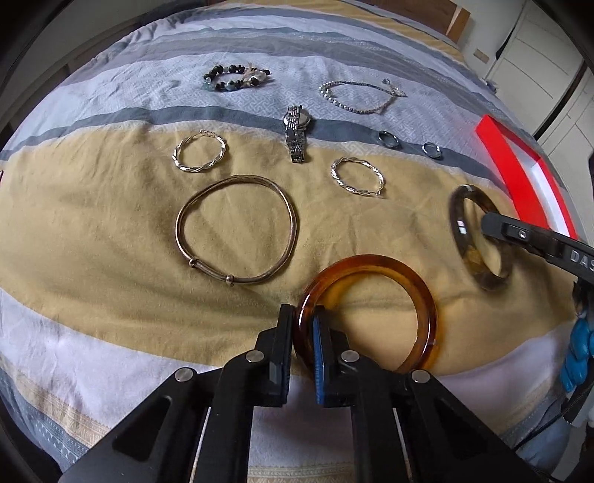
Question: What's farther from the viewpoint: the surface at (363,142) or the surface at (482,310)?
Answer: the surface at (363,142)

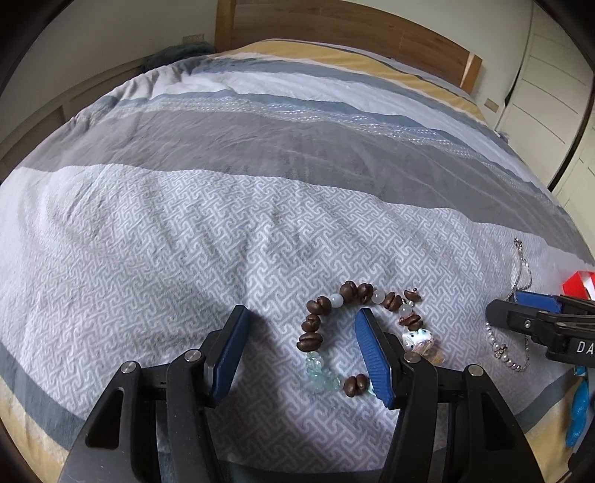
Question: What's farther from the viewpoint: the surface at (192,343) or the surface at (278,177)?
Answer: the surface at (278,177)

